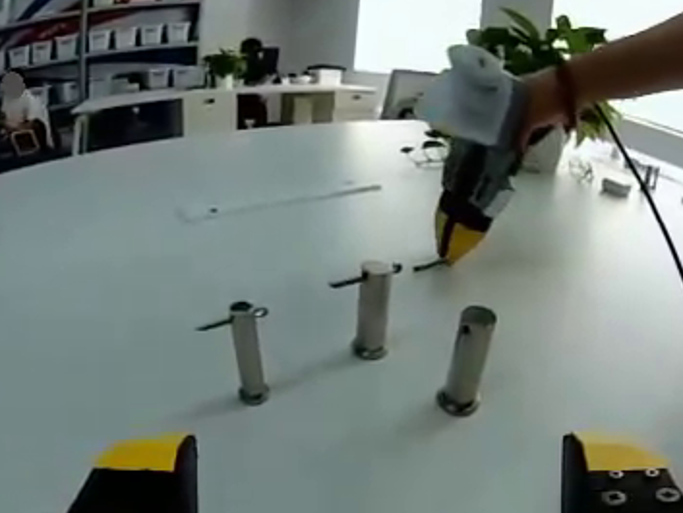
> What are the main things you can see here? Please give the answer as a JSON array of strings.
["metal cylinders with flanged bases", "thin dark metal pins", "white table", "gripper with yellow tips", "gloved hand", "green plants", "shelves with white bins", "black cable"]
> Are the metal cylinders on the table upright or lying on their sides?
upright
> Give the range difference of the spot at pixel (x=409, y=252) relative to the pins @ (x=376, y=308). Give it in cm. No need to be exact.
Approx. 17 centimetres
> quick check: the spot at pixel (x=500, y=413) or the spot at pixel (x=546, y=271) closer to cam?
The spot at pixel (x=500, y=413)
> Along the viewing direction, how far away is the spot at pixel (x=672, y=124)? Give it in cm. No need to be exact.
Approx. 165 centimetres
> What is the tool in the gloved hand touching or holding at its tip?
a thin dark pin
